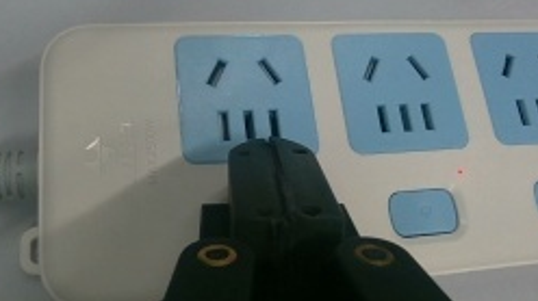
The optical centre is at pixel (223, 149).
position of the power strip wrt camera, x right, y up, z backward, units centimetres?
6.4, 0.9, -12.7
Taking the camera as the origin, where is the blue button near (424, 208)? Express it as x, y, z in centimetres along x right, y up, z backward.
5.0, -1.5, -11.8
